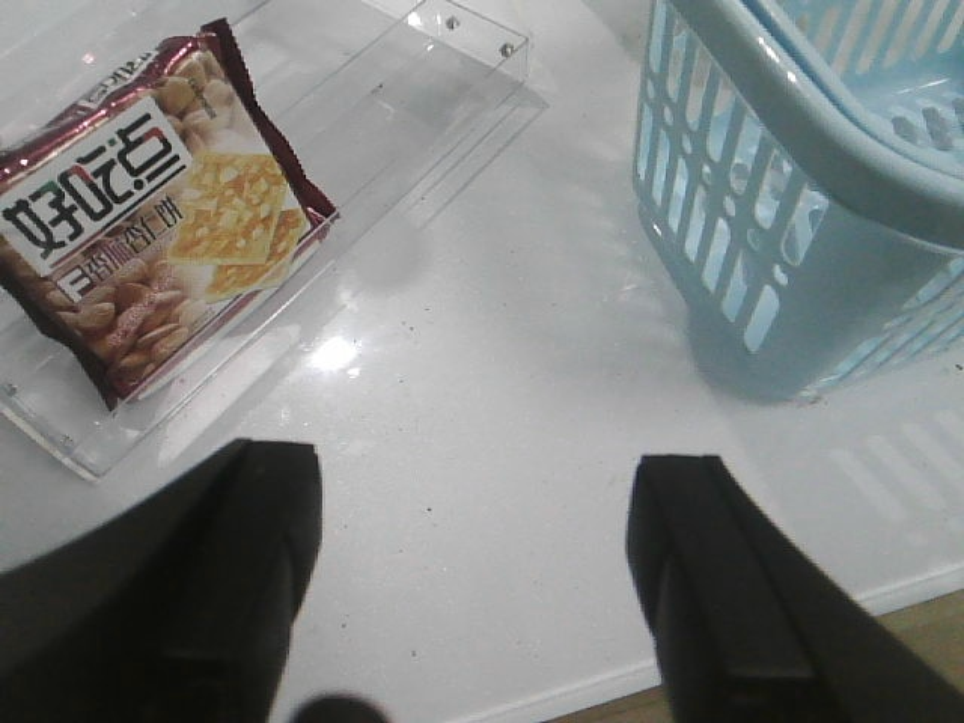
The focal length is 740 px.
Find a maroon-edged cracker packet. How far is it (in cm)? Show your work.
Pixel: (158, 207)
Edge pixels: (23, 307), (278, 129)
Span in the image = √((278 - 23)² + (307 - 129)²) = 311 px
Real span ≈ 13.8 cm
Depth = focal length · real span / span in the image = 740 · 13.8 / 311 = 32.8 cm
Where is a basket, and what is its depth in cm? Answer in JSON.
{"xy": [799, 173], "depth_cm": 22.5}
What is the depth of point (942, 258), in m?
0.232
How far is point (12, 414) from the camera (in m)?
0.350
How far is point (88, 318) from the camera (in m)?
0.320
